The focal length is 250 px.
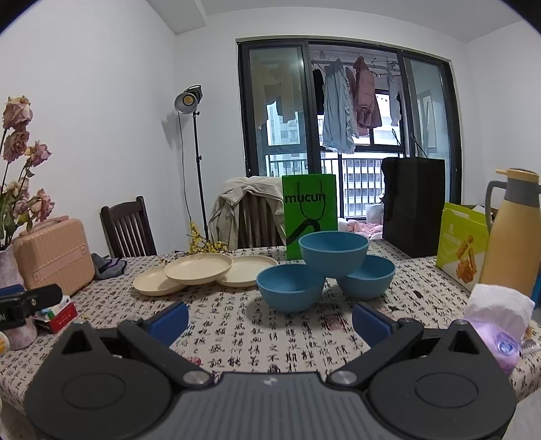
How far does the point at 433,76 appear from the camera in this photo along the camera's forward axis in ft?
6.496

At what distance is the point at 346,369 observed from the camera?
0.059m

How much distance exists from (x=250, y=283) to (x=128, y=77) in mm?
1586

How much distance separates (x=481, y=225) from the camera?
458 millimetres

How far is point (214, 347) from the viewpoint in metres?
0.449

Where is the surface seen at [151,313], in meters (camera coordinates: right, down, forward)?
(-0.303, 0.175, 0.570)

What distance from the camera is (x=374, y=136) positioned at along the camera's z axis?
3.816 metres

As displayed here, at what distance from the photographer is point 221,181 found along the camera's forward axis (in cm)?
216.4

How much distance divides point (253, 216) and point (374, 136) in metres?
3.358

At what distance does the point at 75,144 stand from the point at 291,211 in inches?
40.66

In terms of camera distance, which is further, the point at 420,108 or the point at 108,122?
the point at 420,108

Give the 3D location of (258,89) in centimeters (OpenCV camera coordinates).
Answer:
(-13.0, -153.5, 215.1)

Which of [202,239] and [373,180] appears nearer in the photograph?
[202,239]

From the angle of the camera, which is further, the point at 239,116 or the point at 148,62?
the point at 239,116

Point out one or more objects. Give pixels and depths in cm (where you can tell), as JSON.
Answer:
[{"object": "flask", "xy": [511, 234]}, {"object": "case", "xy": [54, 257]}, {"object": "table", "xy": [257, 338], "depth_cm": 47.0}, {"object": "paper bag", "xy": [309, 210], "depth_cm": 80.8}]

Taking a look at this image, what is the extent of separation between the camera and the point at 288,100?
2203 millimetres

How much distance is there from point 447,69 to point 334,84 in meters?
1.509

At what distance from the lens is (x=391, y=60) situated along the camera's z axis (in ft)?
8.037
